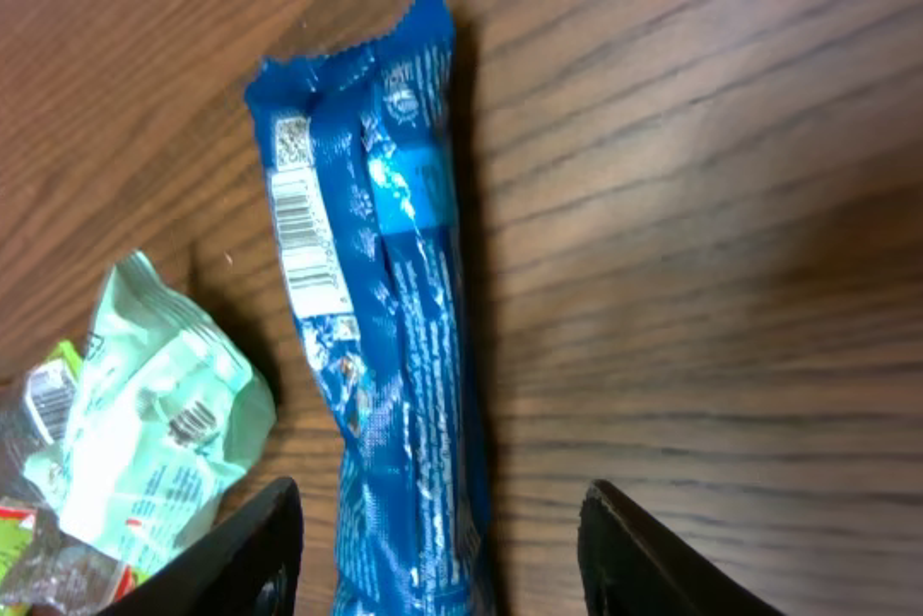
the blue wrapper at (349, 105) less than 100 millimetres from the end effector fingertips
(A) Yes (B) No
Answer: (A)
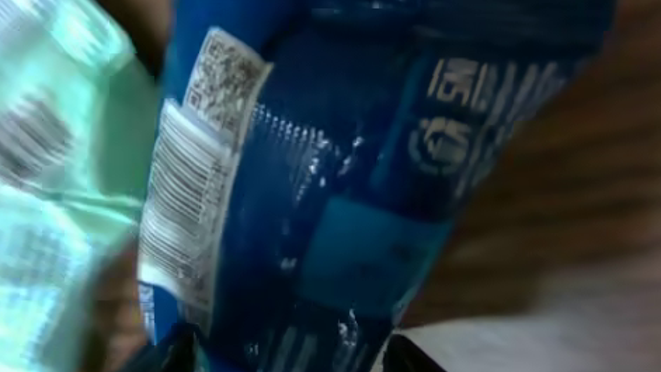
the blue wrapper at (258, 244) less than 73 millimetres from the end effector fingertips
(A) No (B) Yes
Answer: (B)
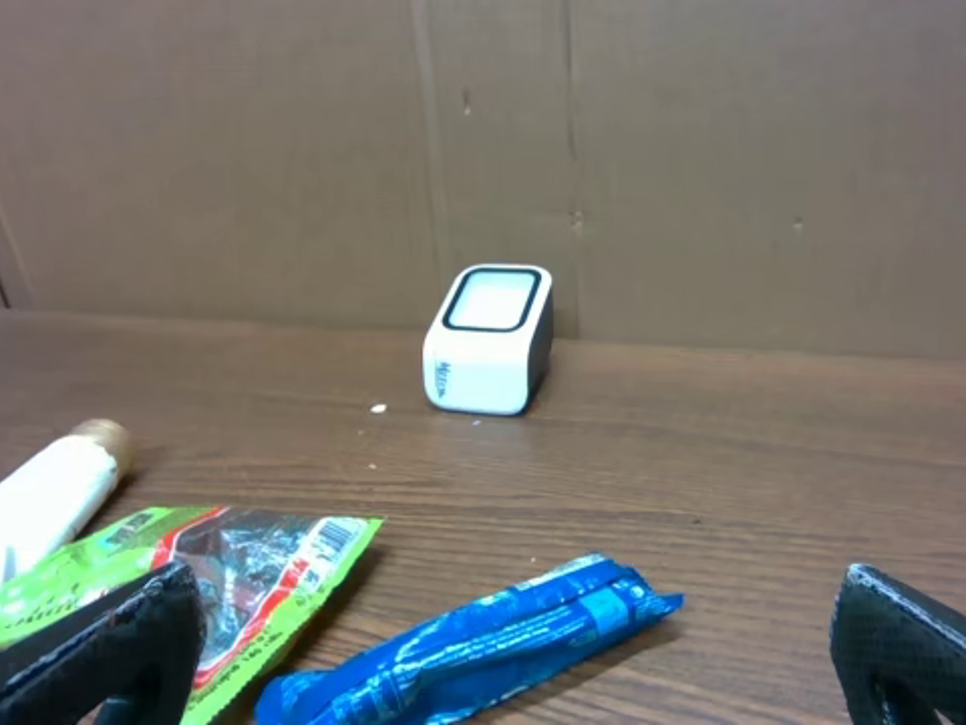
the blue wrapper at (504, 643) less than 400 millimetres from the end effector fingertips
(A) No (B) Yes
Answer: (B)
